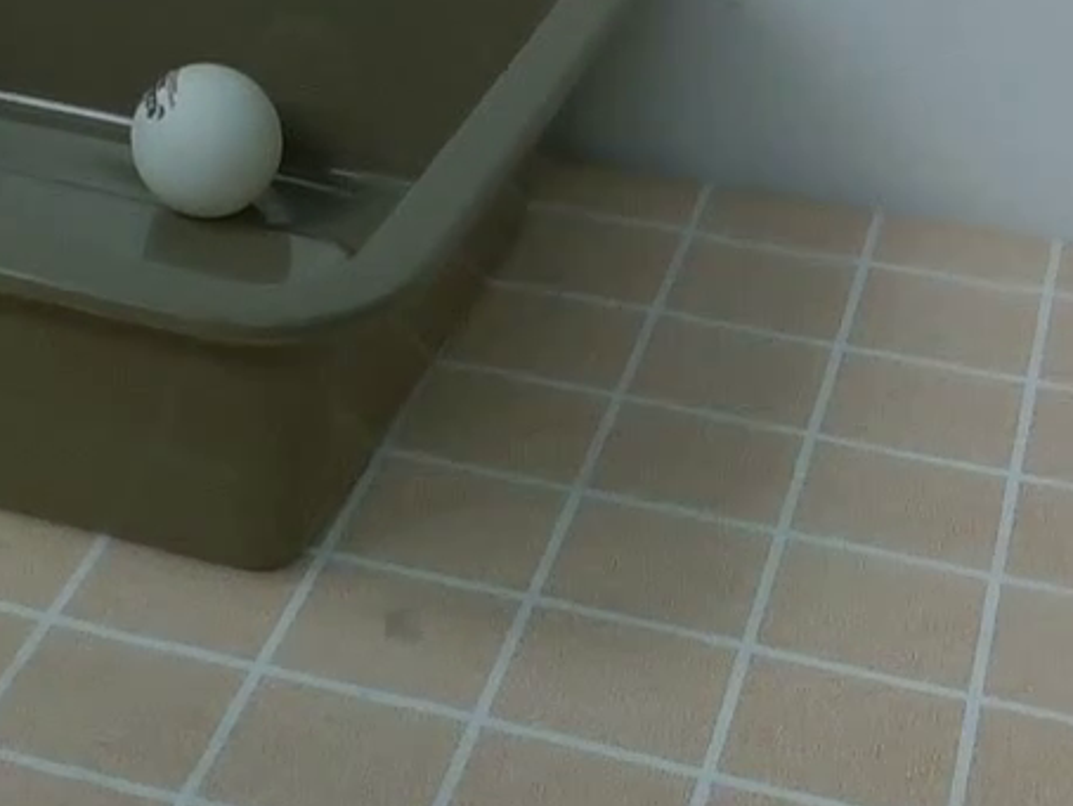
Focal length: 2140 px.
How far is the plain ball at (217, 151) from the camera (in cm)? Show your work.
True span ≈ 4.0 cm
Edges: (153, 87), (262, 196)
Span in pixels = √((262 − 153)² + (196 − 87)²) = 154 px
Distance from the camera = focal length × true span ÷ span in pixels = 2140 × 4.0 ÷ 154 = 55.6 cm
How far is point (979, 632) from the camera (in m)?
0.461
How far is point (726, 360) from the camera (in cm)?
54.2
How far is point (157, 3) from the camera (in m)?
0.600
